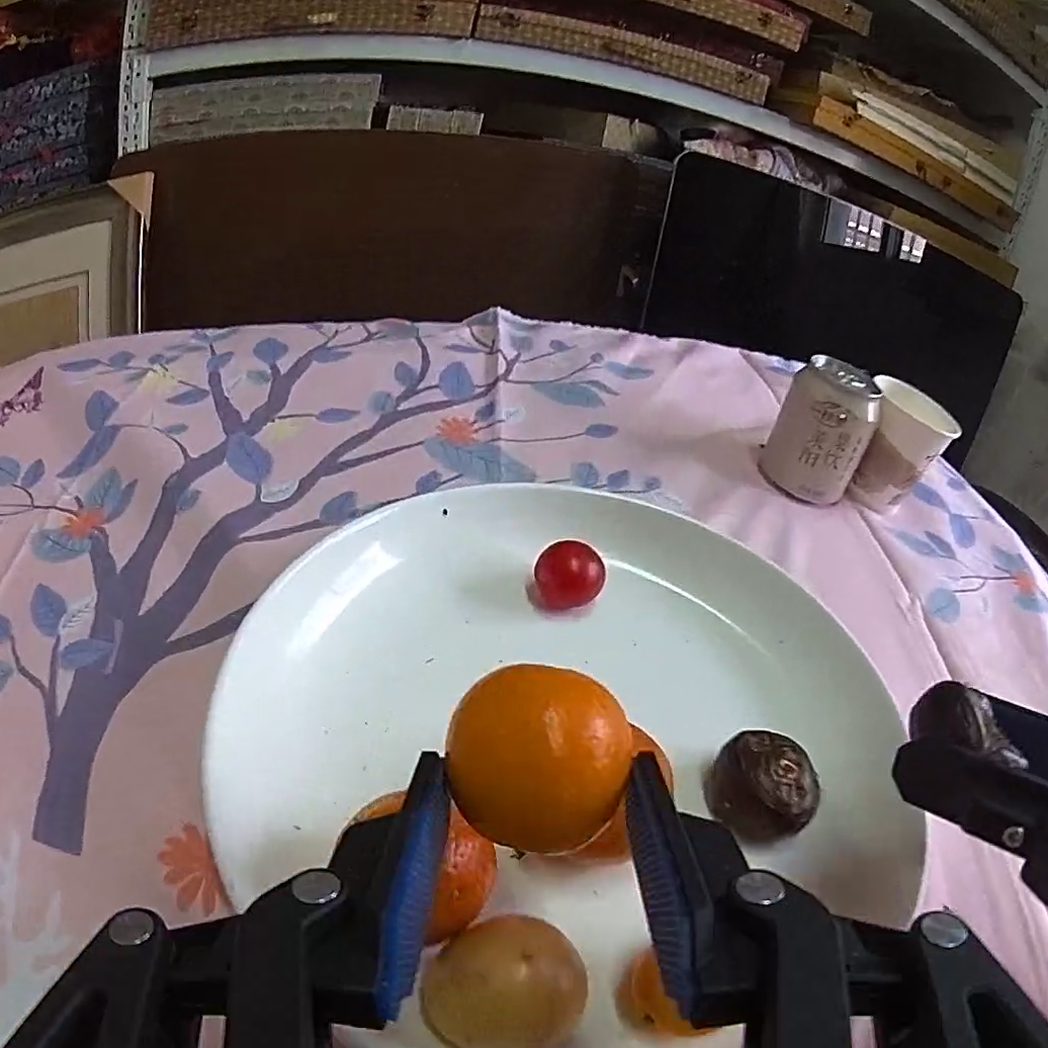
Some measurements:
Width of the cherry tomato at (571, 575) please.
Maybe 0.031 meters.
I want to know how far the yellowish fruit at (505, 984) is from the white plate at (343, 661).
That's roughly 0.135 meters.
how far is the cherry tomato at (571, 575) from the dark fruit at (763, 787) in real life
That's roughly 0.117 meters.
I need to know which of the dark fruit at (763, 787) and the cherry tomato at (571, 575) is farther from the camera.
The cherry tomato is more distant.
